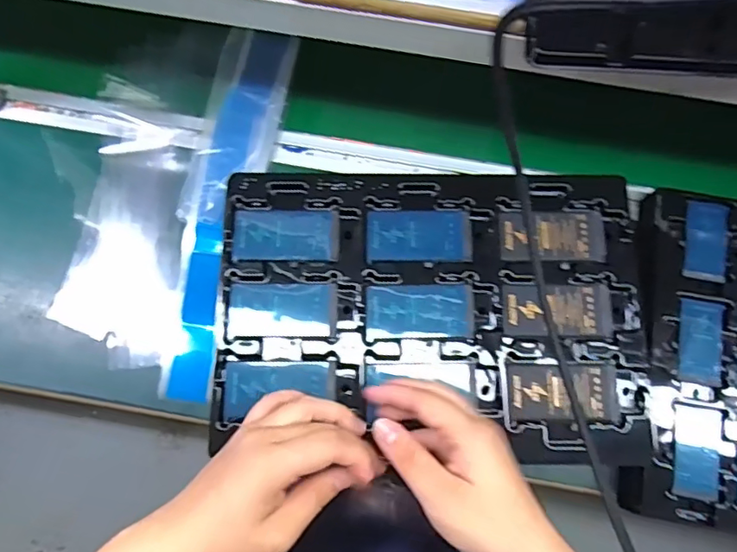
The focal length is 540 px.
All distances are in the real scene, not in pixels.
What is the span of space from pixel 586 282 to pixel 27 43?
0.636 meters

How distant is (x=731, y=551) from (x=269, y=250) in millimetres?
1212

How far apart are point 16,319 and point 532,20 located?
22.34 inches

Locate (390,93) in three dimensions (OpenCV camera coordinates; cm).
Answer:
(2.6, -21.8, 64.7)

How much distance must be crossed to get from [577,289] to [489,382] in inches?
3.97

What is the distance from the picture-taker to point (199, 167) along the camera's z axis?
0.589m

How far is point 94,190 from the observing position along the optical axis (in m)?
0.600

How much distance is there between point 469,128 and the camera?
2.105 ft

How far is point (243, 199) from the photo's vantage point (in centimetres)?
43.6

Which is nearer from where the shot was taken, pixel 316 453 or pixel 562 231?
pixel 316 453

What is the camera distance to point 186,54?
2.071 ft

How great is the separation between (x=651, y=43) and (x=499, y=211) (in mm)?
156

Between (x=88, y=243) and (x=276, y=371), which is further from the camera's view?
(x=88, y=243)

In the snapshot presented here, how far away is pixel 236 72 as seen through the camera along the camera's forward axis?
619mm

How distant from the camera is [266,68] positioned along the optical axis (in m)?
0.623

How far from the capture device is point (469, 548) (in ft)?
0.975

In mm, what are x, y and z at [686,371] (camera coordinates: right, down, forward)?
(310, 93, 529)

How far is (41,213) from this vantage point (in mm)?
590

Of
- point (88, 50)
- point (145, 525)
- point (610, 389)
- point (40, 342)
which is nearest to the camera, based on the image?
point (145, 525)

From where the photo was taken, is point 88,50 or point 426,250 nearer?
point 426,250

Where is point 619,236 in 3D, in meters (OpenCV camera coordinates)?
(0.205, -0.032, 0.442)

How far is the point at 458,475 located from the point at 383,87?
1.566 ft

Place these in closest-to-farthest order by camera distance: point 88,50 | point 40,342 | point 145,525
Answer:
point 145,525 → point 40,342 → point 88,50
